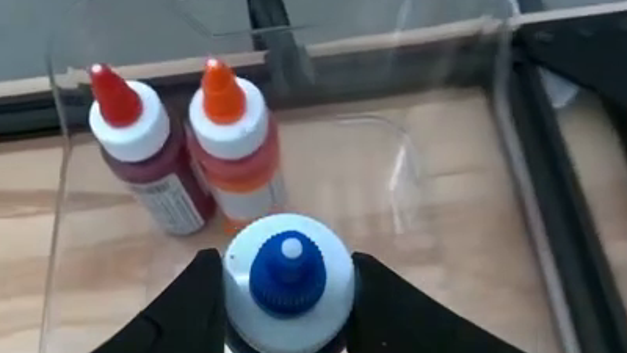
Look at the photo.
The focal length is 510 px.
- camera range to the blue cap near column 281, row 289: 0.088 metres
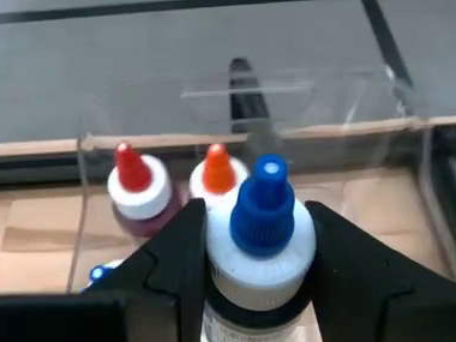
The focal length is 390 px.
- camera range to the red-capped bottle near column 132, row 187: 0.174 metres
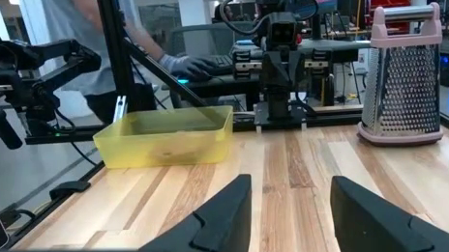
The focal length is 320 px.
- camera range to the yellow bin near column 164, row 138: 0.586 metres
